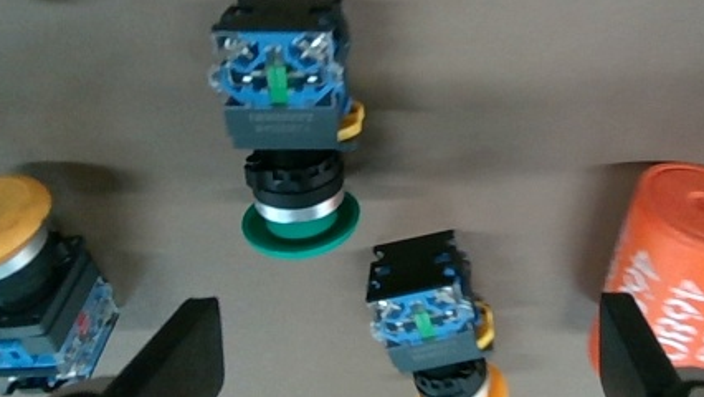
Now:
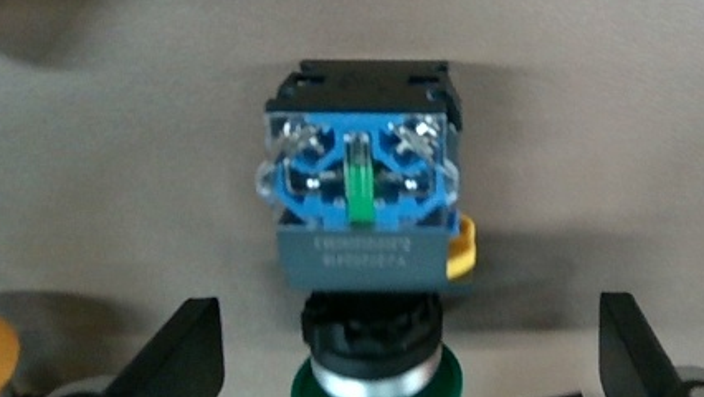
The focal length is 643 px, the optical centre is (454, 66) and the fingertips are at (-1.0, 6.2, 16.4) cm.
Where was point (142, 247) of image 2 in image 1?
[132, 127]
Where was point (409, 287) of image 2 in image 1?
[314, 146]
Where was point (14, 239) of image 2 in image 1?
[38, 124]
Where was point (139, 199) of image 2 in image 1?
[128, 94]
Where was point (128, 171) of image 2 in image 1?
[118, 74]
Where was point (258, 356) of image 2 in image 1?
[221, 207]
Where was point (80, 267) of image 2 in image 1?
[87, 142]
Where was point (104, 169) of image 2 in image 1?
[102, 73]
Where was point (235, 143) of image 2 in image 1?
[194, 53]
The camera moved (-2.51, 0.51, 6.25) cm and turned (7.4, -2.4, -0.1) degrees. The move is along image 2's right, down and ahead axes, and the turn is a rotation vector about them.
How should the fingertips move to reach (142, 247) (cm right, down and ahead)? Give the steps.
Same point in image 1: (132, 127)
Lens distortion: small
Without the rotation = (132, 127) rotated by (-7.4, 2.4, 0.1) degrees = (159, 210)
Shift in y = 210 − 247 = -37 px
Pixels from centre = 210 − 66 = 144 px
Depth = (focal length × move down − pixels from centre × move ahead) / shift = (643 × 0.51 − 144 × 6.25) / (-37) = (327.93 − 900) / (-37) = -572.07 / (-37) = 15.5 cm
Right of the camera = (x − centre x) × depth / focal length = (142 − 454) × 15.5 / 643 = -7.5 cm
Down from the camera = (y − centre y) × depth / focal length = (247 − 66) × 15.5 / 643 = 4.4 cm
Offset = (right, down, depth) − fingertips = (-7.5, 4.4, 15.5) − (-1.0, 6.2, 16.4) = (-6.5, -1.8, -0.9) cm
Between the fingers? no
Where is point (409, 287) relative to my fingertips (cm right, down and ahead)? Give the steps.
Same point in image 1: (314, 146)
Lens distortion: small
Without the rotation = (314, 146) rotated by (-7.4, 2.4, 0.1) degrees = (339, 231)
Shift in x = 339 − 409 = -70 px
Pixels from centre = 339 − 454 = -115 px
Depth = (focal length × move right − pixels from centre × move ahead) / shift = (643 × (-2.51) − (-115) × 6.25) / (-70) = (-1613.93 − (-718.75)) / (-70) = -895.18 / (-70) = 12.8 cm
Right of the camera = (x − centre x) × depth / focal length = (409 − 454) × 12.8 / 643 = -0.9 cm
Down from the camera = (y − centre y) × depth / focal length = (287 − 66) × 12.8 / 643 = 4.4 cm
Offset = (right, down, depth) − fingertips = (-0.9, 4.4, 12.8) − (-1.0, 6.2, 16.4) = (0.1, -1.8, -3.6) cm
Between the fingers? no
